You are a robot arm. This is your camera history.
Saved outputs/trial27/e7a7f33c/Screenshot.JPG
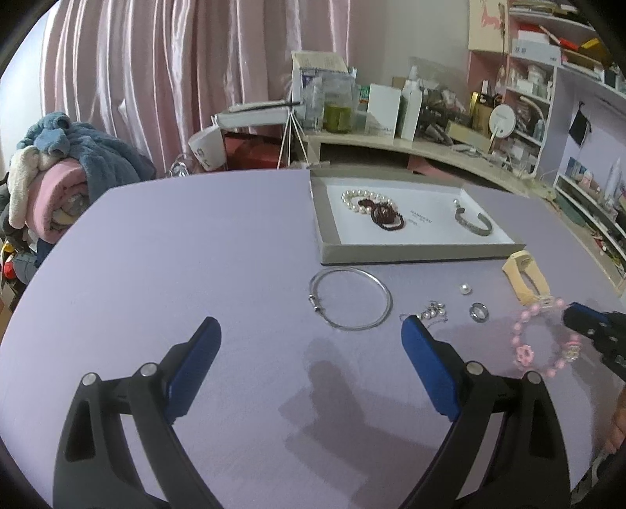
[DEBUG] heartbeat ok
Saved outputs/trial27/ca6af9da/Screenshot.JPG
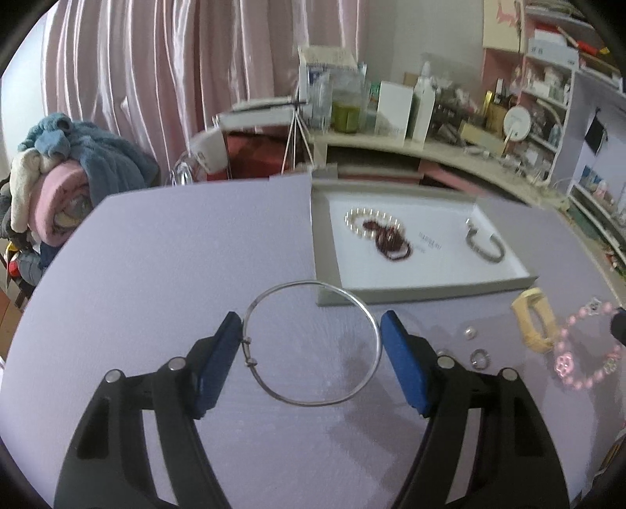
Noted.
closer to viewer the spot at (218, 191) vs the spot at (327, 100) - The spot at (218, 191).
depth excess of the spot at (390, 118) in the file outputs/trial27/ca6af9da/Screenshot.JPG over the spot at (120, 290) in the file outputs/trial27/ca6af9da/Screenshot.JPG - 17.9 in.
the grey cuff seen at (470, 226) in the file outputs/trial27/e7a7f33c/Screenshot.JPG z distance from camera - 11.8 in.
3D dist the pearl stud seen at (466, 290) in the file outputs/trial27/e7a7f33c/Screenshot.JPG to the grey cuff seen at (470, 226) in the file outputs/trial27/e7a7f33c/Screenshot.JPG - 5.6 in.
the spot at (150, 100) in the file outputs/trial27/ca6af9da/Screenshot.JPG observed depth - 27.0 in.
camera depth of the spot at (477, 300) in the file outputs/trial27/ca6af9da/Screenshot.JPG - 8.7 in.
